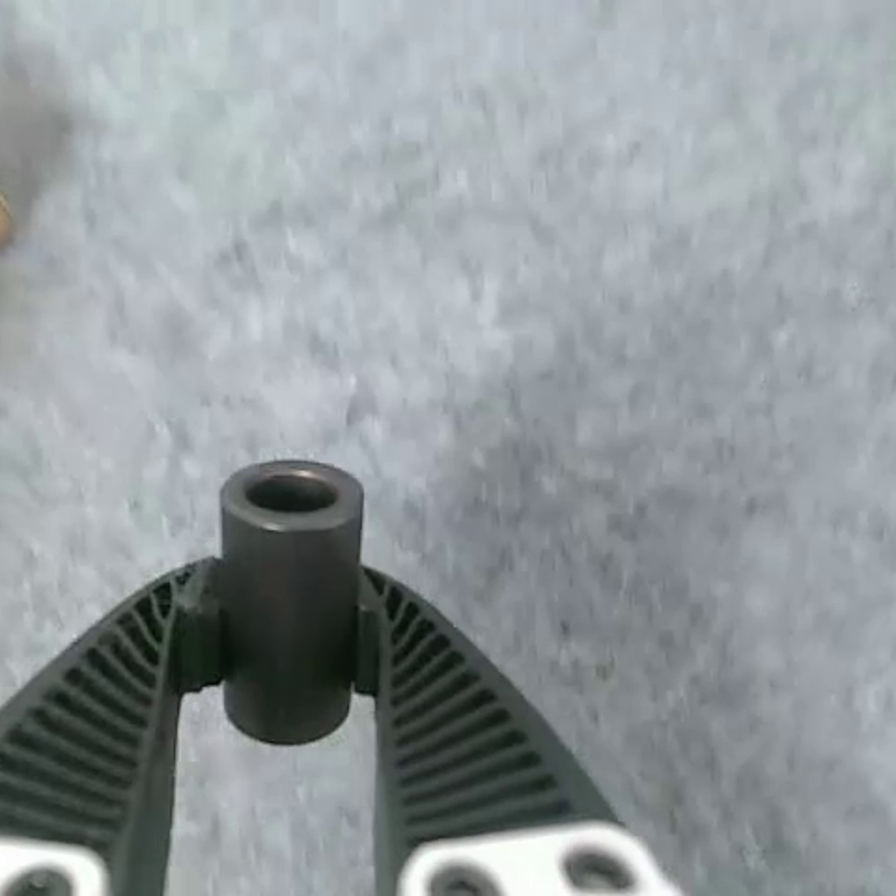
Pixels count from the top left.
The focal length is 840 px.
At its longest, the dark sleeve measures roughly 4.2 centimetres.
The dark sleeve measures 2.1 centimetres across.
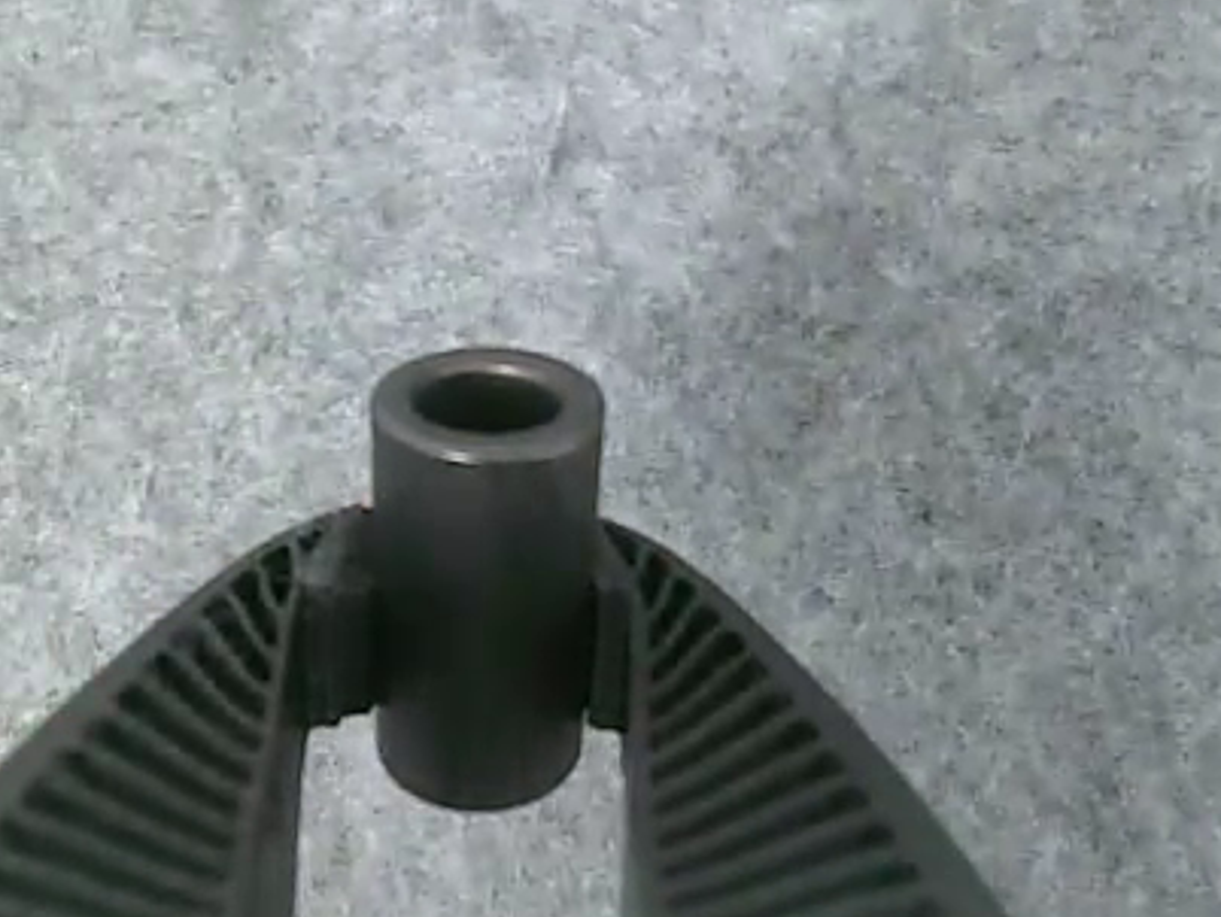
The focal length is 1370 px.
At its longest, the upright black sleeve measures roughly 4.2 centimetres.
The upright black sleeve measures 2.0 centimetres across.
